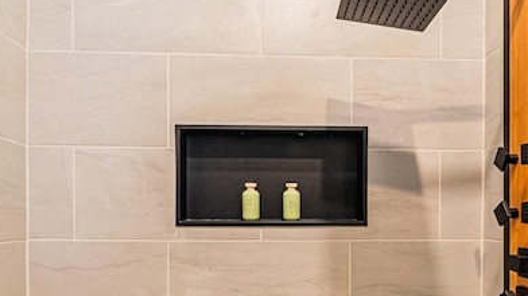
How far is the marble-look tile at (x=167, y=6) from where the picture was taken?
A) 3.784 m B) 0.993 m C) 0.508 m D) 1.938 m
D
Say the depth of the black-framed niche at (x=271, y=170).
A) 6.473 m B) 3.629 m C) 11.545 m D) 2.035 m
D
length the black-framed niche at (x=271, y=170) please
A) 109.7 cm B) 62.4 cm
B
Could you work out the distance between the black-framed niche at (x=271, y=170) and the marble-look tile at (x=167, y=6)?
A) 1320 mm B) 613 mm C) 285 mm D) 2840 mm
B
